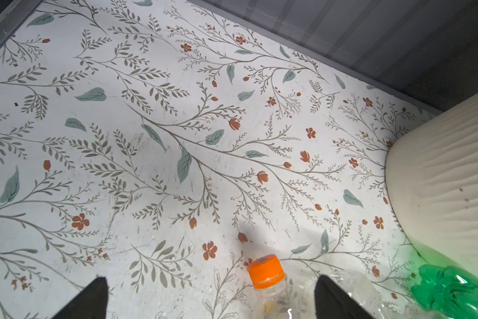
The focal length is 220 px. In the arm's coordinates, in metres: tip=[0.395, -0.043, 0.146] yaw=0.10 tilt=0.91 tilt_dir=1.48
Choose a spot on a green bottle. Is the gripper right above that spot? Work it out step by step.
Green bottle: pixel (458, 289)
Going straight down, the gripper lands at: (176, 279)
Offset right in the image ≈ 0.288 m
Offset up in the image ≈ -0.014 m
Image right, in the arm's axes = (cos(yaw), sin(yaw)) = (cos(0.10), sin(0.10)) = (0.995, 0.100)
Image up, in the arm's axes = (-sin(yaw), cos(yaw)) = (-0.100, 0.995)
Move = offset right * image right + offset up * image up = 0.288 * (0.995, 0.100) + (-0.014) * (-0.100, 0.995) = (0.288, 0.015) m
Target = tip + move = (0.395, -0.043) + (0.288, 0.015) = (0.683, -0.028) m
Length of the move = sqrt(0.288^2 + 0.015^2) = 0.288 m
Lined up (within 0.02 m)? 0.288 >= 0.02, so no
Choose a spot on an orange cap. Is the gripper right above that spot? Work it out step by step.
Orange cap: pixel (265, 270)
Going straight down, the gripper lands at: (176, 279)
Offset right in the image ≈ 0.072 m
Offset up in the image ≈ 0.006 m
Image right, in the arm's axes = (cos(yaw), sin(yaw)) = (cos(0.10), sin(0.10)) = (0.995, 0.100)
Image up, in the arm's axes = (-sin(yaw), cos(yaw)) = (-0.100, 0.995)
Move = offset right * image right + offset up * image up = 0.072 * (0.995, 0.100) + 0.006 * (-0.100, 0.995) = (0.071, 0.013) m
Target = tip + move = (0.395, -0.043) + (0.071, 0.013) = (0.466, -0.030) m
Length of the move = sqrt(0.071^2 + 0.013^2) = 0.072 m
Lined up (within 0.02 m)? 0.072 >= 0.02, so no
